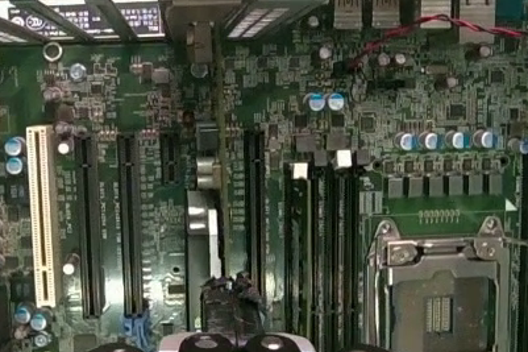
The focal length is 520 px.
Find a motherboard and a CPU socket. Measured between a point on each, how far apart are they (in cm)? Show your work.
Motherboard: pixel (365, 189), depth ≈ 26.1 cm
CPU socket: pixel (437, 292), depth ≈ 26.6 cm
Gap across the image ≈ 6.6 cm
Depth gap = 26.6 - 26.1 = 0.5 cm
Straight-line distance = √(gap across the image² + depth gap²) = √(6.6² + 0.5²) = 6.6 cm
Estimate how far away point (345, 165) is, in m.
0.24
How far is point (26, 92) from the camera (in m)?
0.25
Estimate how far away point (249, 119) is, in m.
0.26
